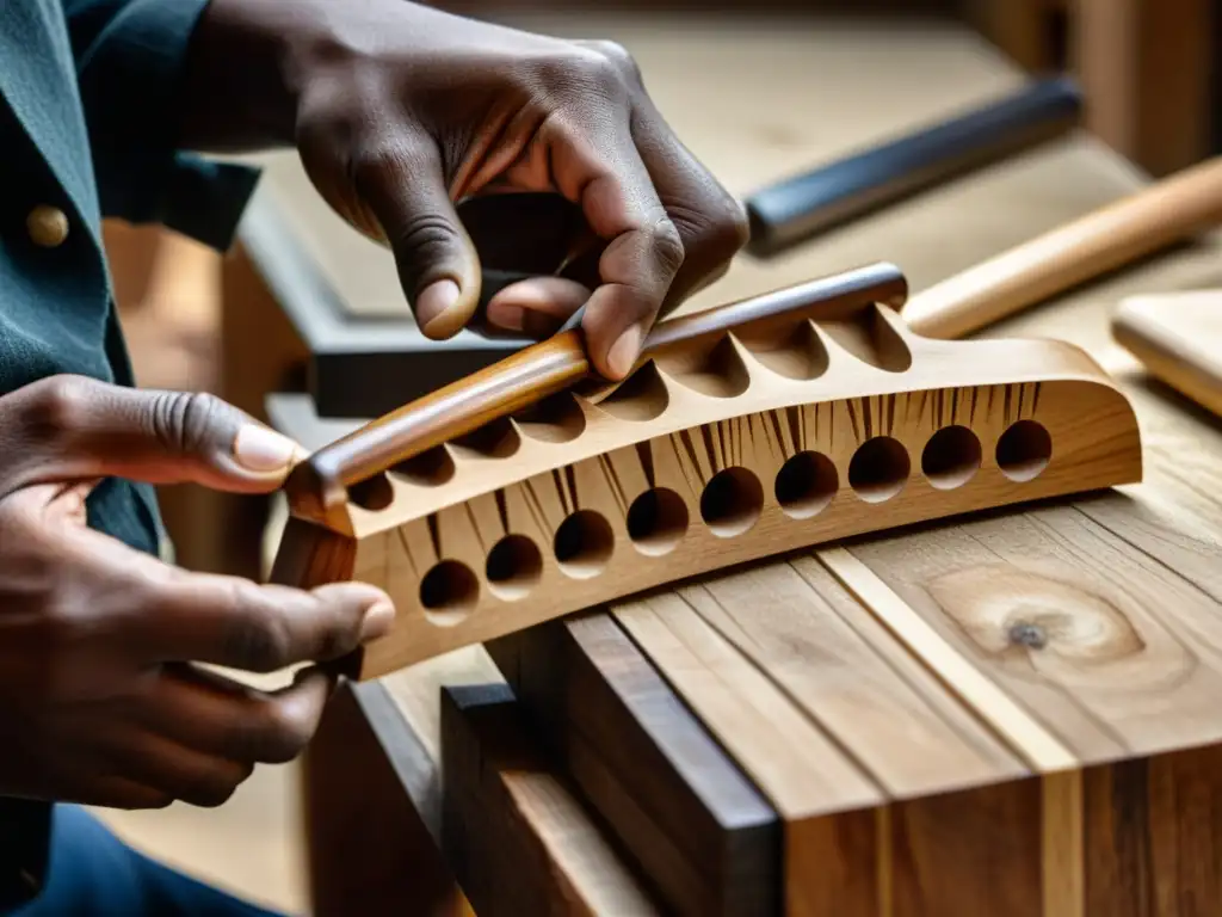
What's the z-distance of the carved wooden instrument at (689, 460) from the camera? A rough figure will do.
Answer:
Somewhere near 717mm.
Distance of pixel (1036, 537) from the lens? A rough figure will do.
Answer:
751mm or so.
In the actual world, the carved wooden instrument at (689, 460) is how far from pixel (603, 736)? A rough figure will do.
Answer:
Straight line: 88mm.
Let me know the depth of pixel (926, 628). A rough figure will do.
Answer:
Looks like 694mm.
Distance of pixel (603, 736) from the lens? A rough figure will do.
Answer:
The depth is 685mm.
